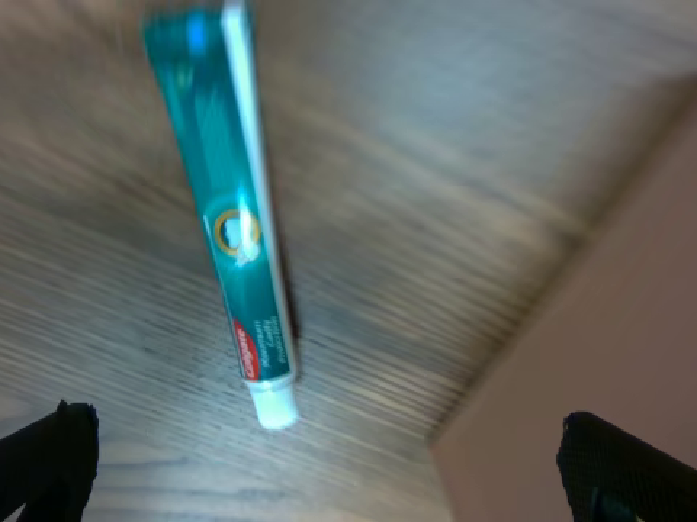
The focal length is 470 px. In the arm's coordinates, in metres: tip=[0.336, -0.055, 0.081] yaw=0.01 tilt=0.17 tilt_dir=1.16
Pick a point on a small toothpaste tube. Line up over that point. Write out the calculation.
Small toothpaste tube: pixel (196, 38)
Spot straight below the gripper: (314, 281)
Offset right in the picture ≈ -0.035 m
Offset up in the picture ≈ 0.082 m
Picture right, in the arm's axes = (cos(yaw), sin(yaw)) = (cos(0.01), sin(0.01)) = (1.000, 0.010)
Picture up, in the arm's axes = (-sin(yaw), cos(yaw)) = (-0.010, 1.000)
Move = offset right × picture right + offset up × picture up = -0.035 × (1.000, 0.010) + 0.082 × (-0.010, 1.000) = (-0.036, 0.082) m
Goal = tip + move = (0.336, -0.055) + (-0.036, 0.082) = (0.300, 0.027) m
Distance to move = √((-0.036)² + 0.082²) = 0.090 m
Lined up before moving (within 0.02 m)? 0.090 ≥ 0.02, so no
